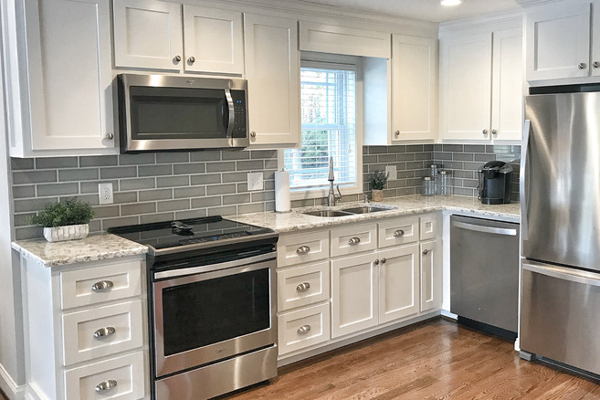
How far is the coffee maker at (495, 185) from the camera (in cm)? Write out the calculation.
Opposite edges: (495, 160), (495, 204)
Actual span ~ 31.7 cm
Apparent span = 204 - 160 = 44 px
Focal length ~ 600 px
Depth = focal length * actual span / apparent span = 600 * 31.7 / 44 = 432.3 cm
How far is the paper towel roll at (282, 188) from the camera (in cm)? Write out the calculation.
Opposite edges: (282, 170), (283, 212)
Actual span ~ 27.7 cm
Apparent span = sqrt((283 - 282)**2 + (212 - 170)**2) = 42 px
Depth = focal length * actual span / apparent span = 600 * 27.7 / 42 = 395.7 cm
